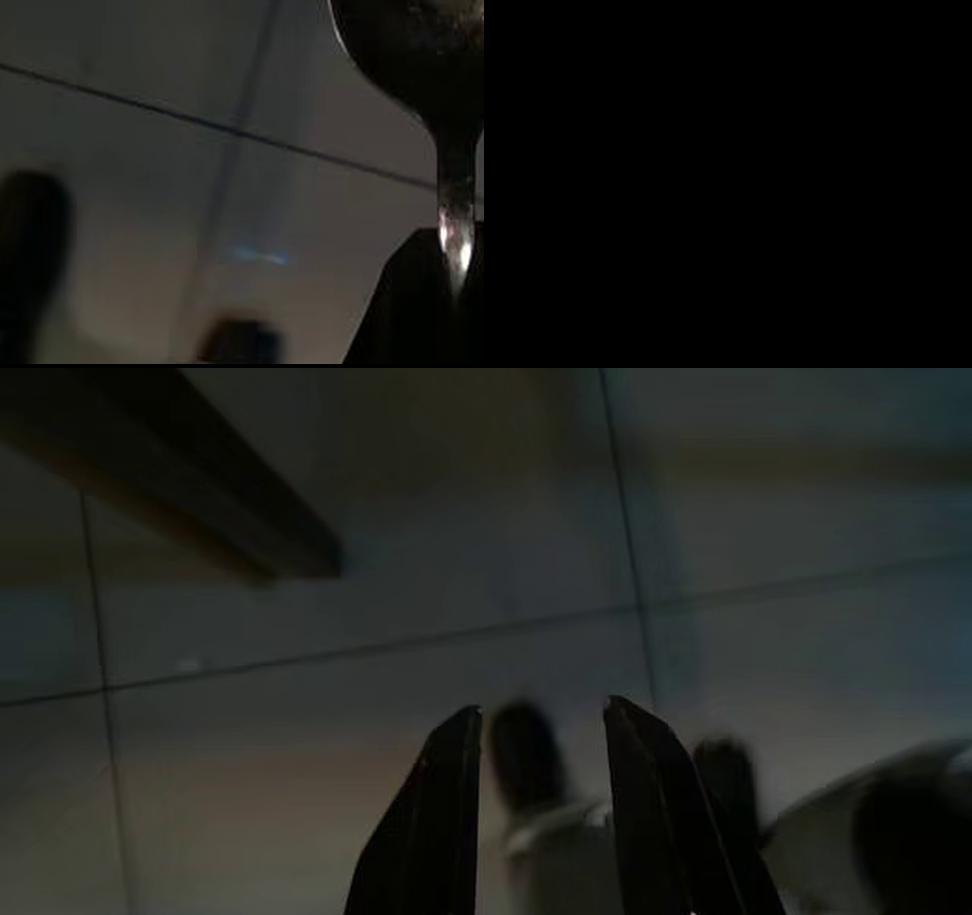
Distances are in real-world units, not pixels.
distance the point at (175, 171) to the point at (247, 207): 0.07 metres
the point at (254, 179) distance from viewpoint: 0.65 metres
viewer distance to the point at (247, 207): 0.65 metres
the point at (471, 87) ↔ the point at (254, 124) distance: 0.55 metres
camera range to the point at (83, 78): 0.68 metres
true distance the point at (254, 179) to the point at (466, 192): 0.55 metres
